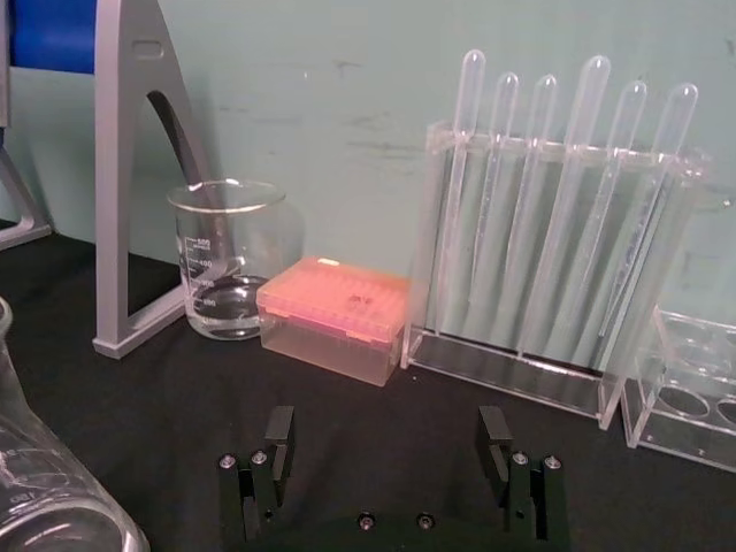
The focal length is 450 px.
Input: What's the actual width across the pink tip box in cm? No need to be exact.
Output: 12 cm
